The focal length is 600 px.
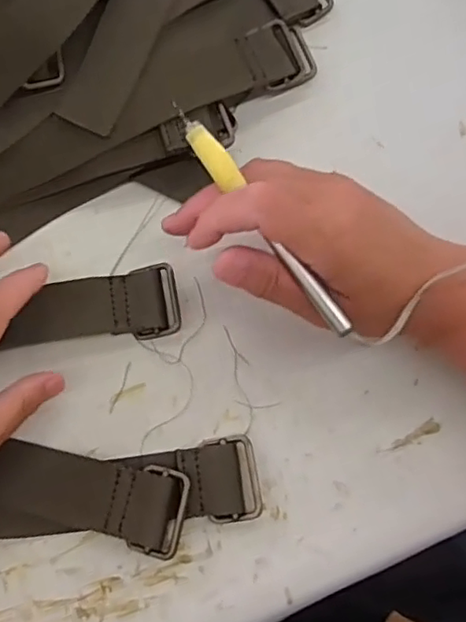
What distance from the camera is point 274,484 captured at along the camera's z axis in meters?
0.33

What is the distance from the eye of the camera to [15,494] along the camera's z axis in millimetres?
308

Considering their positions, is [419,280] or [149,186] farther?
[149,186]

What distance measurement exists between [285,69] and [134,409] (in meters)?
0.23

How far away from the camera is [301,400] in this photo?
343 mm

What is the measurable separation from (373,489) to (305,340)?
3.47 inches

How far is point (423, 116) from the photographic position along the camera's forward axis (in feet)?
1.33

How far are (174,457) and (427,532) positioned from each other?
0.455 ft

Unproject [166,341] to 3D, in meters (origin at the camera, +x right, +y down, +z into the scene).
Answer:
(-0.040, 0.018, 0.346)

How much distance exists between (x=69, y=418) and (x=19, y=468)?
0.122ft

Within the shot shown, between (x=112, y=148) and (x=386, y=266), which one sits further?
(x=112, y=148)

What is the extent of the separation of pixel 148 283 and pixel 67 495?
0.12 meters

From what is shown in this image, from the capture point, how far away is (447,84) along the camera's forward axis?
40.4 centimetres

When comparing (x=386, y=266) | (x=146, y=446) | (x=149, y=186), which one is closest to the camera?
(x=386, y=266)

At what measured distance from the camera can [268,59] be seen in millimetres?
379

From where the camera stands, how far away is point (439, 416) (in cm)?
34.8

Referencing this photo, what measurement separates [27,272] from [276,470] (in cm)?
17.1

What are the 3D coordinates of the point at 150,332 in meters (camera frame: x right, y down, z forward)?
(-0.049, 0.013, 0.344)

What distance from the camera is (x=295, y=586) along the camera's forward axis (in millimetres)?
315

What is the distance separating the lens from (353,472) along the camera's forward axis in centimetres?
33.8

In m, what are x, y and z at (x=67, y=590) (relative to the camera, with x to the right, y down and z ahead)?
(-0.086, 0.144, 0.304)

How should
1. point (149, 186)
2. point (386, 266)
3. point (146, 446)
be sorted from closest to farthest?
point (386, 266) → point (146, 446) → point (149, 186)

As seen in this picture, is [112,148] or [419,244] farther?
[112,148]
